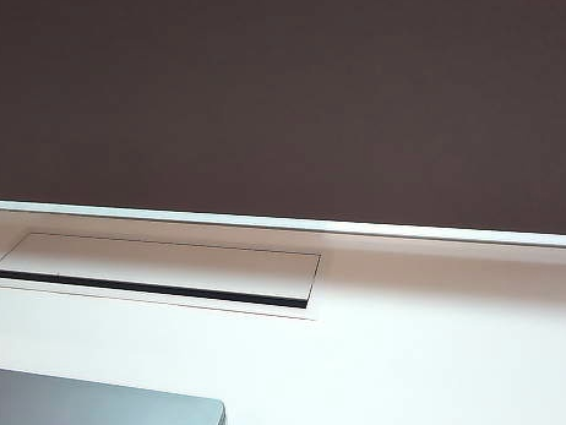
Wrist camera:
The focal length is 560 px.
(1) Looking at this photo, what's the depth of the spot at (429, 146)?
Solution: around 56.5 cm
(2) I'd like to know the distance between the spot at (300, 316) and the spot at (415, 123).
Solution: around 21.8 cm
(3) Of the spot at (300, 316) and the spot at (15, 233), which sits deeper in the scene?
Solution: the spot at (15, 233)
